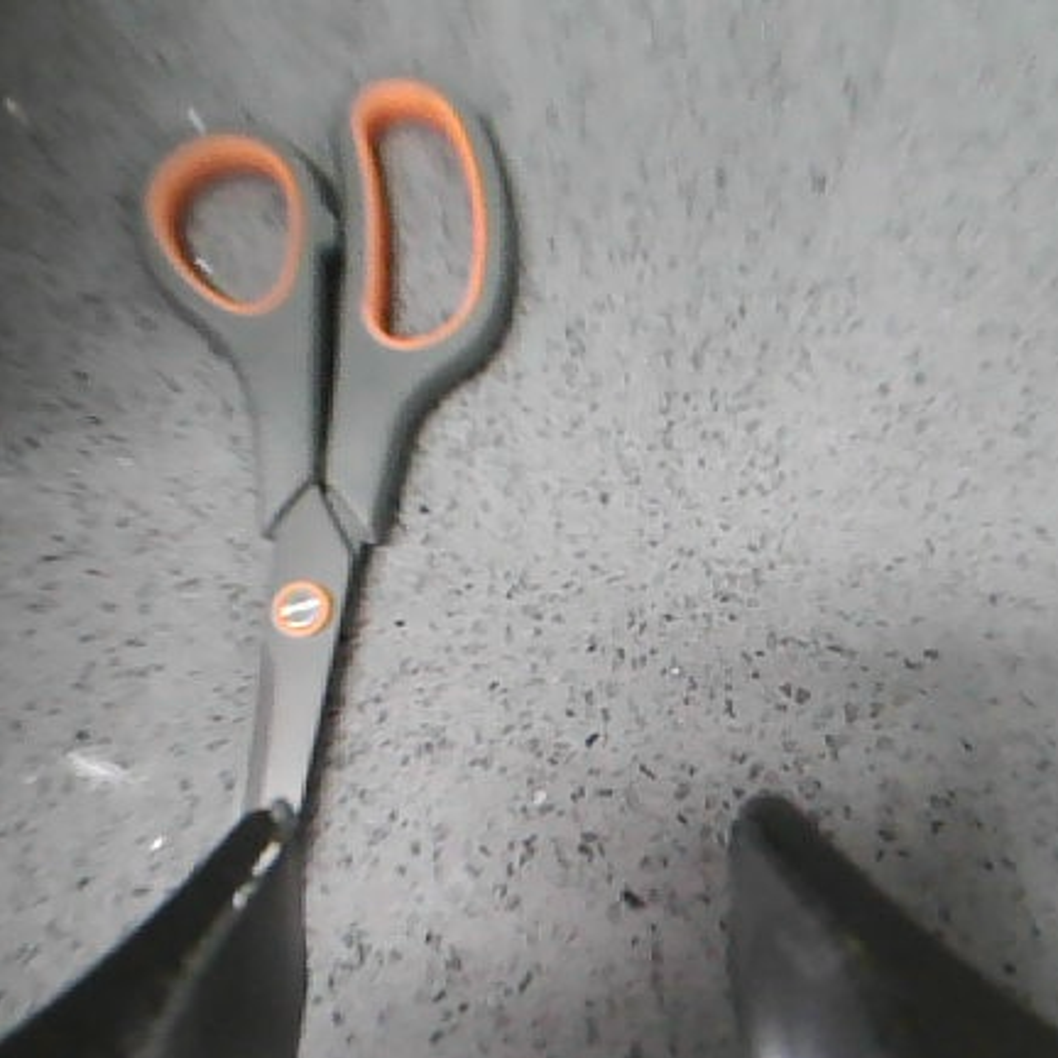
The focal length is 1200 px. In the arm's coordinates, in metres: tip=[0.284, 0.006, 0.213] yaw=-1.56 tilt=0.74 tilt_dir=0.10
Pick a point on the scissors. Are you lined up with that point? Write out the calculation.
Scissors: at (341, 390)
Where the gripper would land, going straight down: (569, 953)
Offset right in the image ≈ -0.039 m
Offset up in the image ≈ 0.104 m
Image right, in the arm's axes = (cos(yaw), sin(yaw)) = (cos(-1.56), sin(-1.56)) = (0.011, -1.000)
Image up, in the arm's axes = (-sin(yaw), cos(yaw)) = (1.000, 0.011)
Move = offset right * image right + offset up * image up = -0.039 * (0.011, -1.000) + 0.104 * (1.000, 0.011) = (0.104, 0.040) m
Target = tip + move = (0.284, 0.006) + (0.104, 0.040) = (0.388, 0.046) m
Length of the move = sqrt(0.104^2 + 0.040^2) = 0.111 m
Lined up (within 0.02 m)? 0.111 >= 0.02, so no
